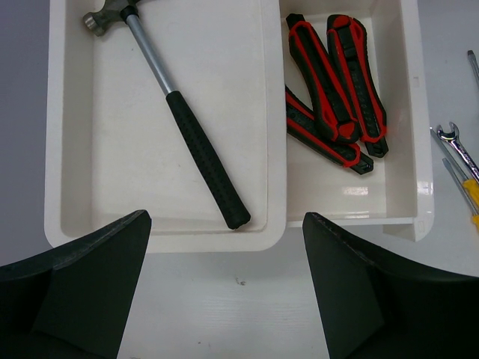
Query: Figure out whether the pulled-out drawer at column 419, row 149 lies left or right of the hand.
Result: Right
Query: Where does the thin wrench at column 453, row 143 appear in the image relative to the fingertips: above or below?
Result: Above
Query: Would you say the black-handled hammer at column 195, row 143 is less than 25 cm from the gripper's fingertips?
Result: Yes
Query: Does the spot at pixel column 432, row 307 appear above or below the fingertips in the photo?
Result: Below
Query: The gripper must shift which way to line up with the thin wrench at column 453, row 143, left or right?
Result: Right
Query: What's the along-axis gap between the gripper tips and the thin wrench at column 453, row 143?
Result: 24.4 cm
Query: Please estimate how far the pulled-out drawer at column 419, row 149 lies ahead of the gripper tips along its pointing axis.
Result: 9.6 cm
